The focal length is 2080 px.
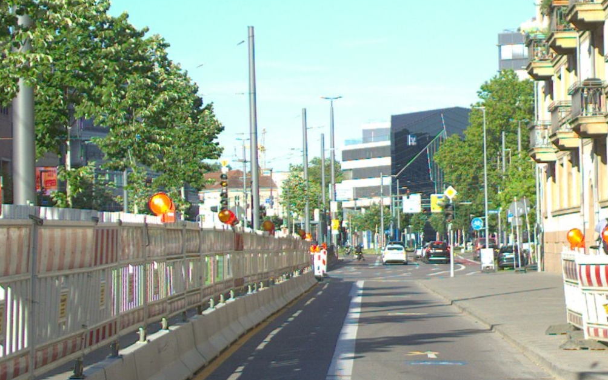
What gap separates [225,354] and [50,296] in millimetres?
12217

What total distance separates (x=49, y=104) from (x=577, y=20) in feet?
129

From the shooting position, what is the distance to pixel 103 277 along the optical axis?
1369cm

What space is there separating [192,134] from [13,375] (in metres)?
45.0

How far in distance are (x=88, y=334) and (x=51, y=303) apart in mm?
1494

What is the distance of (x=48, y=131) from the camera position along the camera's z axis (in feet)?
98.8

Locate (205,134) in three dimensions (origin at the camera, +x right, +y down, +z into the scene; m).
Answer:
(-2.59, -1.46, 54.72)

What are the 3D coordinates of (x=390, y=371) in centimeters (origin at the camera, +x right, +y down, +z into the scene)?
(95, 198, 2268)

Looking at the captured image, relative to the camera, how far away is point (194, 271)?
862 inches

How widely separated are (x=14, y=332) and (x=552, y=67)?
2659 inches

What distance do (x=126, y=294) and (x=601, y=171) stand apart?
168 ft

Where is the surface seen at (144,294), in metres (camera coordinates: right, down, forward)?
(-1.29, 0.84, 16.87)

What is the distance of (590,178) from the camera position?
72173 mm

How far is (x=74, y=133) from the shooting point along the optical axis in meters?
35.1

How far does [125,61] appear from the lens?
35.1 metres

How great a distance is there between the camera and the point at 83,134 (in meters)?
35.0

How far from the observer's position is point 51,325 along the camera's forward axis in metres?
11.9

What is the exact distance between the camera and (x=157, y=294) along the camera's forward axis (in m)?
17.9
